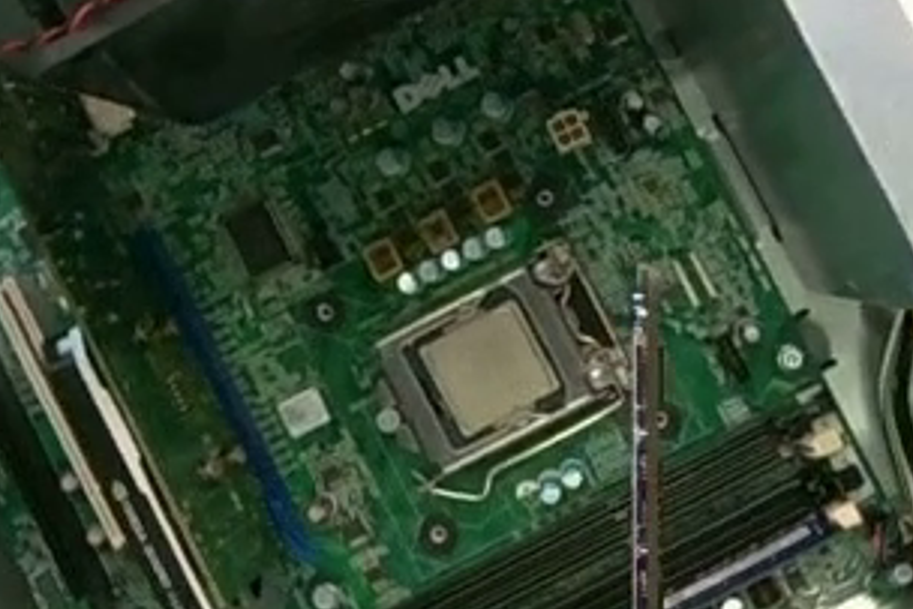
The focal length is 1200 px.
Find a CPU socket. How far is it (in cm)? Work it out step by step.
Position in the image: (503, 370)
Opposite edges: (406, 423), (603, 314)
Span in the image = √((603 - 406)² + (423 - 314)²) = 225 px
Real span ≈ 6.7 cm
Distance = focal length · real span / span in the image = 1200 · 6.7 / 225 = 35.7 cm
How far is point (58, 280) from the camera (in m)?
0.290
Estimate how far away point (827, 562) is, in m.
0.354
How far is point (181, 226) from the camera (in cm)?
36.2
